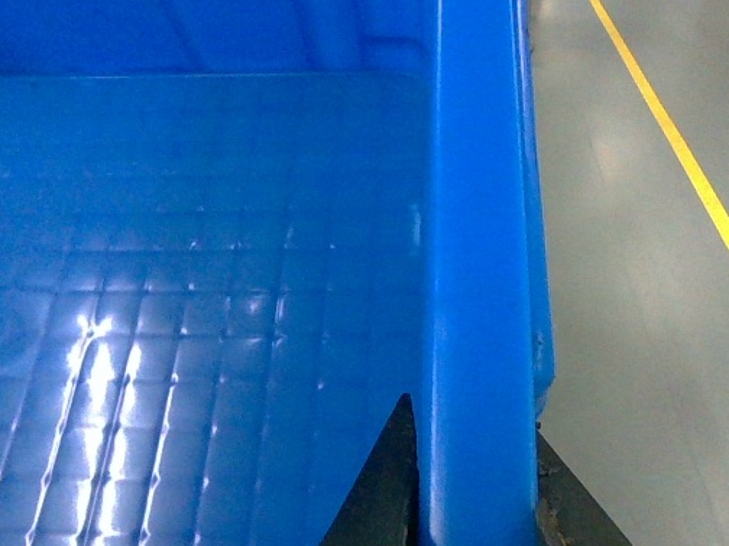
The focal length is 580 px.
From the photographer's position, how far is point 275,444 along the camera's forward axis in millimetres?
235

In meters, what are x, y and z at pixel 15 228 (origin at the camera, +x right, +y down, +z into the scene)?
(-0.174, -0.022, 0.299)

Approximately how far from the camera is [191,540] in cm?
22.2

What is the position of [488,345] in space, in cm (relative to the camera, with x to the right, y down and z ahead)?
(1.8, 1.1, 8.3)

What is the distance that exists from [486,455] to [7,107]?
353 millimetres

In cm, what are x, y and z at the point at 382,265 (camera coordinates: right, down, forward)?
(0.9, -0.4, 26.4)

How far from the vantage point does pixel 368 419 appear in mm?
233

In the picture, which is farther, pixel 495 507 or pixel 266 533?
pixel 266 533

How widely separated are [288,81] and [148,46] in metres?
0.075

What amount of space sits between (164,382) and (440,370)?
19.8 cm

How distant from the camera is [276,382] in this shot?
0.246 meters

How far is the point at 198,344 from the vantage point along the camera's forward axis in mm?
257

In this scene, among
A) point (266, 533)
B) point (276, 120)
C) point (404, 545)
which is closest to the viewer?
point (404, 545)

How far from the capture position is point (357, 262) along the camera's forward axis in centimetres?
26.6

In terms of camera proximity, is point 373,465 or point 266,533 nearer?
point 373,465

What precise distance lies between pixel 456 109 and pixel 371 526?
0.227ft

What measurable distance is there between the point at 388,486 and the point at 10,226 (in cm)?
29.4

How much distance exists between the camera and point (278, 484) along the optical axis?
22.7 cm

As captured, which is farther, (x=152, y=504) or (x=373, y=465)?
(x=152, y=504)

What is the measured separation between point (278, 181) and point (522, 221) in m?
0.213

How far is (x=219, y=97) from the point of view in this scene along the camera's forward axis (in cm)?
31.5

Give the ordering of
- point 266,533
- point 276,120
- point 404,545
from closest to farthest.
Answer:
point 404,545 → point 266,533 → point 276,120

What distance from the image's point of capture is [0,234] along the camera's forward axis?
0.299 meters
